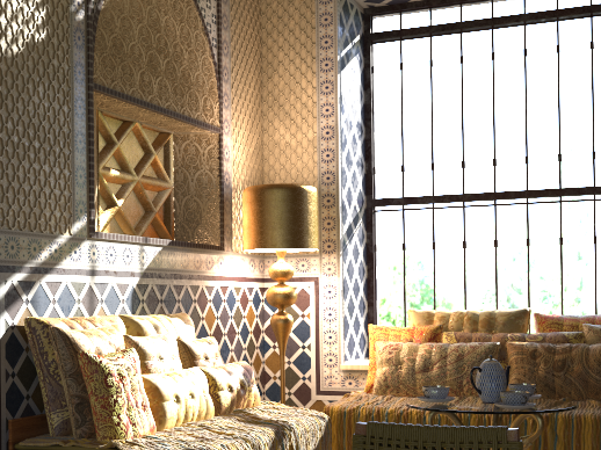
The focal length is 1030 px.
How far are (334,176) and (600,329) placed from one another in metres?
3.07

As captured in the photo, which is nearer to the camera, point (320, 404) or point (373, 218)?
point (320, 404)

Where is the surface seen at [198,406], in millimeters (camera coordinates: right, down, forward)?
(-756, 1355, 7570)

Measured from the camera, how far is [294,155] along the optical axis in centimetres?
1098

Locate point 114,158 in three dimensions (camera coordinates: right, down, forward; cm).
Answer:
(-159, -57, 874)

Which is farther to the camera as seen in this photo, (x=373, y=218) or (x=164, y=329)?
(x=373, y=218)

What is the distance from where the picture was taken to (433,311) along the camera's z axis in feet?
33.5

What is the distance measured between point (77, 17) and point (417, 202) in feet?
16.2

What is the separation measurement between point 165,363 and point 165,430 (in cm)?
67

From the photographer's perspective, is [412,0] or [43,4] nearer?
[43,4]

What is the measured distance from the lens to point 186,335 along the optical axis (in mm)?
8537

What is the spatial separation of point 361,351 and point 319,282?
1.05 m

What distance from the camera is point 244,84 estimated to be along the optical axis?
35.2 feet

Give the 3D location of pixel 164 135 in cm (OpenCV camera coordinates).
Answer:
(-127, -83, 956)

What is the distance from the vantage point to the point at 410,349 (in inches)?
381

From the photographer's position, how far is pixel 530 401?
702cm

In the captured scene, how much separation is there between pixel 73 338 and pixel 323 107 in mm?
4935

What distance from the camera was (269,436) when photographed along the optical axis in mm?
7474

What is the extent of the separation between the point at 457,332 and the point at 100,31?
4368 millimetres

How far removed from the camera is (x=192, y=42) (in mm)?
9567

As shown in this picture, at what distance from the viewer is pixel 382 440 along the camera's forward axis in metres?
3.86

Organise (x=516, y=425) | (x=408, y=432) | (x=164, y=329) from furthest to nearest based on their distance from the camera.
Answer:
(x=164, y=329) > (x=516, y=425) > (x=408, y=432)

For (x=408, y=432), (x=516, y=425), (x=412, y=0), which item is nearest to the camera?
(x=408, y=432)
